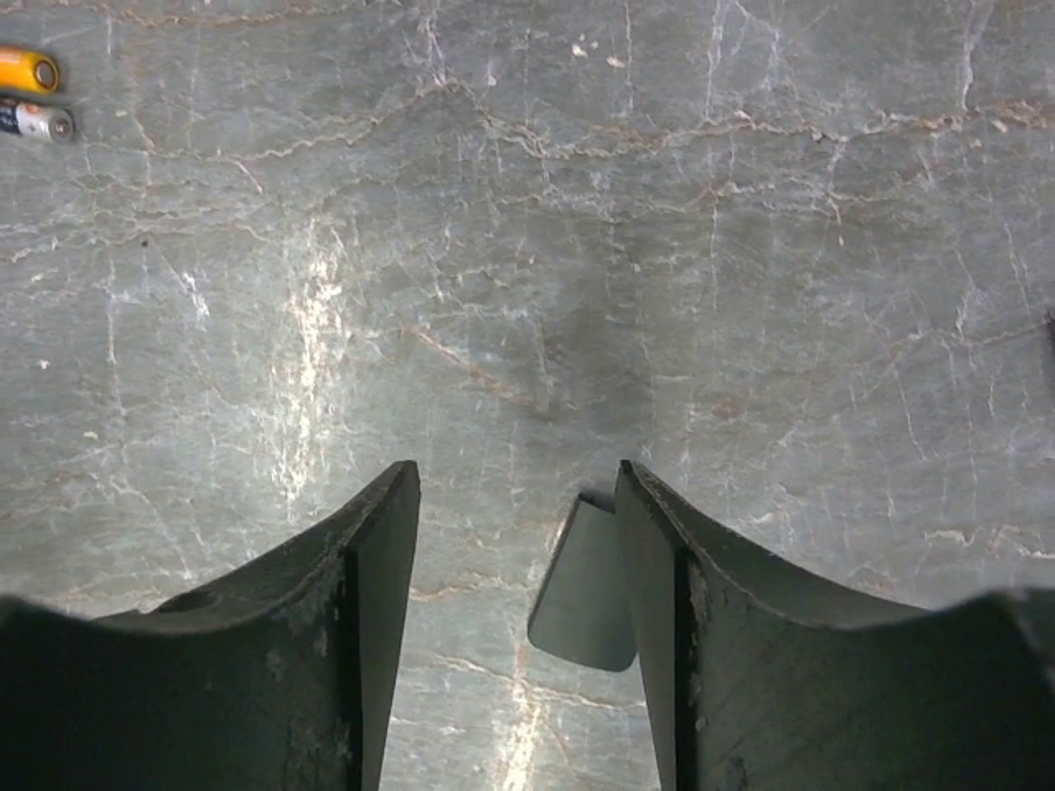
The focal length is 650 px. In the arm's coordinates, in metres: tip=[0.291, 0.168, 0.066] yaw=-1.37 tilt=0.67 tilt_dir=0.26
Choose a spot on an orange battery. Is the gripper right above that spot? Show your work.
Orange battery: pixel (27, 70)
Where the gripper would land: (523, 416)
Error right in the image ~ -0.135 m
Error up in the image ~ 0.101 m
Image right, in the arm's axes = (cos(yaw), sin(yaw)) = (cos(-1.37), sin(-1.37)) = (0.199, -0.980)
Image up, in the arm's axes = (-sin(yaw), cos(yaw)) = (0.980, 0.199)
Move = error right * image right + error up * image up = -0.135 * (0.199, -0.980) + 0.101 * (0.980, 0.199) = (0.072, 0.152) m
Target = tip + move = (0.291, 0.168) + (0.072, 0.152) = (0.363, 0.320) m
Distance to move = sqrt(0.072**2 + 0.152**2) = 0.168 m
Lined up (within 0.02 m)? 0.168 >= 0.02, so no
